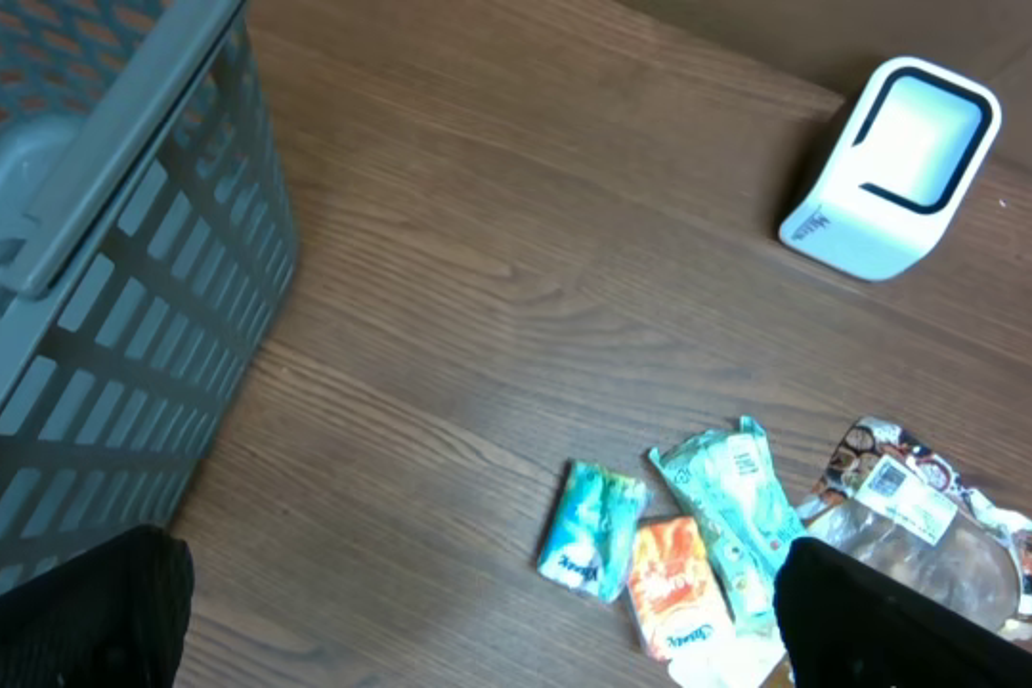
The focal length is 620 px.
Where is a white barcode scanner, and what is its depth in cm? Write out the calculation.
Location: (868, 220)
Endpoints: (839, 138), (957, 209)
Span in pixels = sqrt((957 - 839)**2 + (209 - 138)**2) = 138 px
True span ~ 9.0 cm
Depth = focal length * true span / span in pixels = 620 * 9.0 / 138 = 40.4 cm
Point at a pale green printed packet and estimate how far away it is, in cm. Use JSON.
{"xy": [715, 469], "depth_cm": 40.3}
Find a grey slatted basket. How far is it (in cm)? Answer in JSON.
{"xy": [83, 239], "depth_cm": 16.3}
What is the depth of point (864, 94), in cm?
41.2
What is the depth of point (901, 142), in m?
0.410
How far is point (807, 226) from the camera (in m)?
0.440
